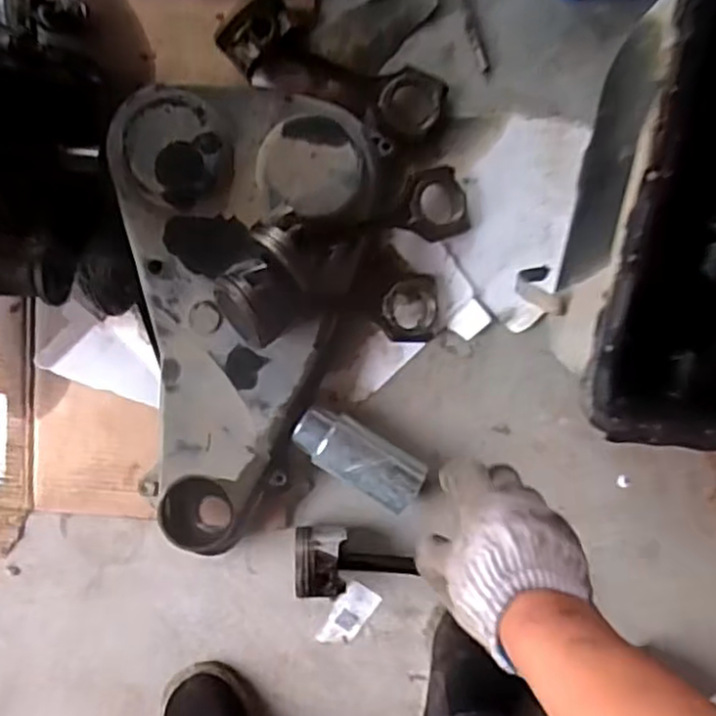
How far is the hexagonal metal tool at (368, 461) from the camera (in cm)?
69.5
